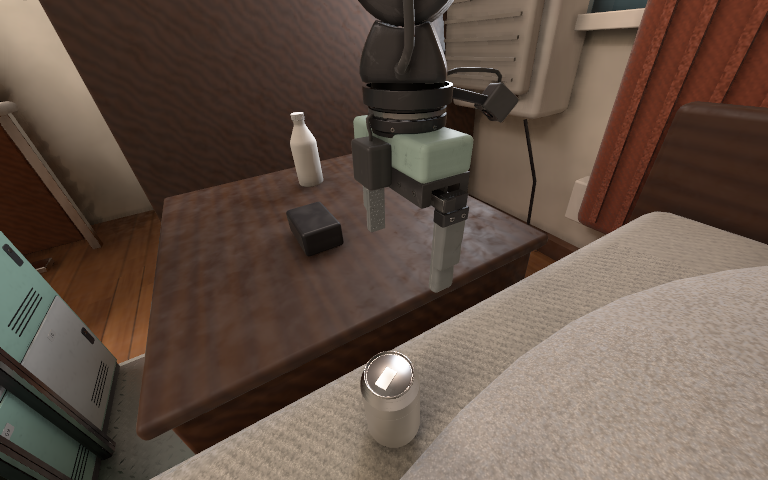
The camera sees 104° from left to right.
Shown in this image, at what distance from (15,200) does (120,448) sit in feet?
6.641

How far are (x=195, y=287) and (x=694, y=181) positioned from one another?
3.851 feet

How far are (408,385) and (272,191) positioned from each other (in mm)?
827

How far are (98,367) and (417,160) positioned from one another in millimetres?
1195

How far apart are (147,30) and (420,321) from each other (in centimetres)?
118.2

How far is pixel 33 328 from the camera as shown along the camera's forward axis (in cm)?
72.1

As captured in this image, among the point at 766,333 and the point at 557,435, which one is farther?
the point at 766,333

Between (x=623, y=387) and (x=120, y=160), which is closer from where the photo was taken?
(x=623, y=387)

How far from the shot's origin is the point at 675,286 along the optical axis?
0.446m

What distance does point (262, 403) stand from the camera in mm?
494

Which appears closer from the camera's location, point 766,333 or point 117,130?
point 766,333

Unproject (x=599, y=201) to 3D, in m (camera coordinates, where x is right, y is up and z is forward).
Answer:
(0.835, 0.149, 1.176)

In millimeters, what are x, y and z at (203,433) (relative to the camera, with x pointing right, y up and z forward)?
(-274, -294, 461)

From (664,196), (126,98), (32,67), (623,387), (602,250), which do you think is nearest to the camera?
(623,387)

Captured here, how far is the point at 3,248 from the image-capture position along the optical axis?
718 mm

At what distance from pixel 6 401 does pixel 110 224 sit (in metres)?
2.184

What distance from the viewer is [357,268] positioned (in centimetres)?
62.1

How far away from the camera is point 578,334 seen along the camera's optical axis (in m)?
0.389

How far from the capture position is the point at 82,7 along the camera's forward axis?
2.789 ft

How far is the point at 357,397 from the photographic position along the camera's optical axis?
0.418 m

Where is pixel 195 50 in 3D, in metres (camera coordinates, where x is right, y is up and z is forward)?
(-0.626, 0.629, 1.008)

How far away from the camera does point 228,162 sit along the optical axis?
1.210 m

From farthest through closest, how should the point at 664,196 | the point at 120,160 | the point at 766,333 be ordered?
the point at 120,160 > the point at 664,196 > the point at 766,333
